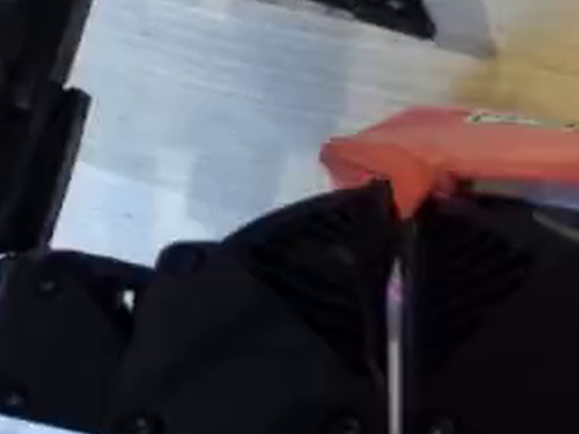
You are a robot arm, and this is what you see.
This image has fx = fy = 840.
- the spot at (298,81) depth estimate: 14.1 inches.
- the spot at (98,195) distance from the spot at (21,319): 6.9 inches.
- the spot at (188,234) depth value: 15.1 inches.
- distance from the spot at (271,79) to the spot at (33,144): 5.7 inches.
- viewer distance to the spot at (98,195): 15.9 inches.
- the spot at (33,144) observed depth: 9.4 inches.
